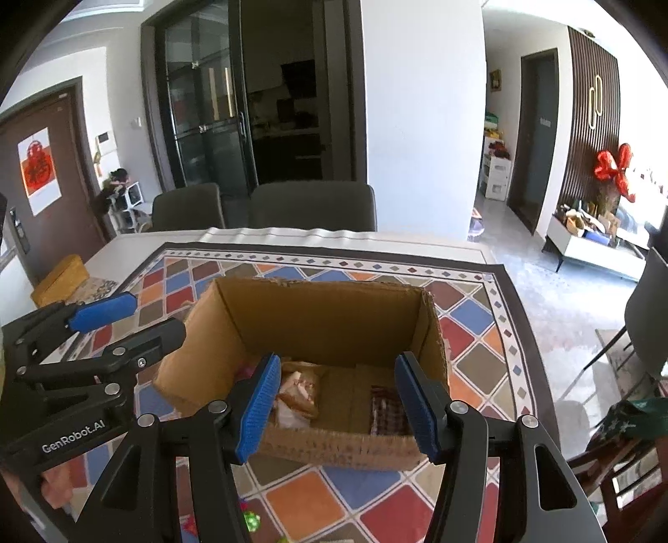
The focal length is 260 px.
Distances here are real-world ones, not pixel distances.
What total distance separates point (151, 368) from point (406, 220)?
1.36m

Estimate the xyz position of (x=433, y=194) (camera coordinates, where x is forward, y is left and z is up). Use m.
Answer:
(1.252, -0.517, 0.500)

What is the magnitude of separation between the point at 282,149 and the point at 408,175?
250.7 centimetres

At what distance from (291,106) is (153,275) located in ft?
11.08

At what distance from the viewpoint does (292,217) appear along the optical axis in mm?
697

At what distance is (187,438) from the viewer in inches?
2.45

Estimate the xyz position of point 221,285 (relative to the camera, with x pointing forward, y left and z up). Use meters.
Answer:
(0.270, 0.130, 0.003)

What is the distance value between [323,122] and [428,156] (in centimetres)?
68.7

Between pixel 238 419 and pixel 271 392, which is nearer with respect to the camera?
pixel 238 419

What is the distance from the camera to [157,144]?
1.33m

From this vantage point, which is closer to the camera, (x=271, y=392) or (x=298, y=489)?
(x=271, y=392)

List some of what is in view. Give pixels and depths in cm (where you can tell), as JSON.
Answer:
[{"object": "open cardboard box", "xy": [317, 318], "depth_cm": 28.0}, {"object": "dark checked packet", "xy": [388, 412], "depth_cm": 27.8}, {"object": "yellow box", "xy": [63, 280]}]

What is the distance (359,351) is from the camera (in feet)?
1.02

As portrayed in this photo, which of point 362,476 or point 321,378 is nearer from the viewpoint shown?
point 362,476

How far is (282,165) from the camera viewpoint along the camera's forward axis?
318.9 cm

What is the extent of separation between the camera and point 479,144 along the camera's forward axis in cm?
100.7

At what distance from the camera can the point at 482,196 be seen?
2939 millimetres

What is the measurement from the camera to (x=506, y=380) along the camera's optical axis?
30.0 centimetres
